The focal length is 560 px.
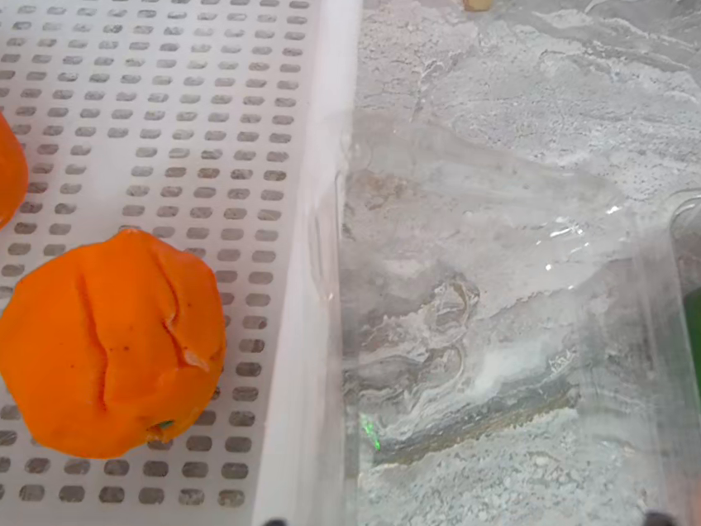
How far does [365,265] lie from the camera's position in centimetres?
26.8

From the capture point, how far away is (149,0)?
327 mm

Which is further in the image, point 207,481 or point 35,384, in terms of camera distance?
point 207,481

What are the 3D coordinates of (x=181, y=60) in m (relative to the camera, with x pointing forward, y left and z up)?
(0.308, 0.083, 0.099)

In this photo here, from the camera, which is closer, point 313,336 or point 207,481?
point 313,336

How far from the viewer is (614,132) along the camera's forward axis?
264 mm

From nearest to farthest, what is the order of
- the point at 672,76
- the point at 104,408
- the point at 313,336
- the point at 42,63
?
the point at 313,336 → the point at 104,408 → the point at 672,76 → the point at 42,63

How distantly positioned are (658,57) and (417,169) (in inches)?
5.72

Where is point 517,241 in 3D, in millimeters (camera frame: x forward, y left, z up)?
(258, -82, 10)

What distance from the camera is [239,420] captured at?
26.0cm

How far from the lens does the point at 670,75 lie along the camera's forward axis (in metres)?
0.266

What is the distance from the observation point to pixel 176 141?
0.295m

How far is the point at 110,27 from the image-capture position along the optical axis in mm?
323

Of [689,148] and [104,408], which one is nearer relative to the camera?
[104,408]

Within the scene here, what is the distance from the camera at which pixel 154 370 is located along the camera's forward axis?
0.673 ft

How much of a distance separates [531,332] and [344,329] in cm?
8.6

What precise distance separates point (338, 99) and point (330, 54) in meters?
0.015

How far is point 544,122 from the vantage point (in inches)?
10.68

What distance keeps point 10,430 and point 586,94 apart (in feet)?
0.982

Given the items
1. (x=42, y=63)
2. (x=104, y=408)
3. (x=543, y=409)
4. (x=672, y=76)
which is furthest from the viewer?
(x=42, y=63)

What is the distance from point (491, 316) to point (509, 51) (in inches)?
5.37

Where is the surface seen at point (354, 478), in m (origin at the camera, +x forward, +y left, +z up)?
(0.245, -0.004, -0.084)

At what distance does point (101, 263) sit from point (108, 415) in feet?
0.154
